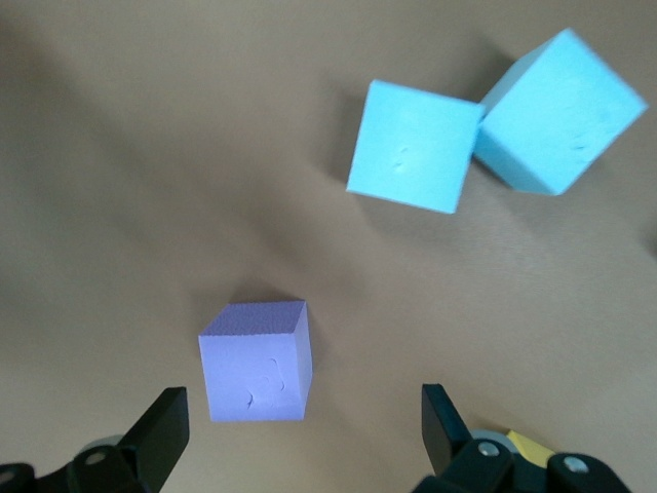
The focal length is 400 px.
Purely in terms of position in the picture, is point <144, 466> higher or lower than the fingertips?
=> Lower.
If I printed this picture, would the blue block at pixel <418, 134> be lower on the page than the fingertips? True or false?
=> False.
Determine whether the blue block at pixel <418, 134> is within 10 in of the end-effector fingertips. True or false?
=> True.
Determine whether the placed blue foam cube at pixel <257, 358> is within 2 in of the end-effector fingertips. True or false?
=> False.
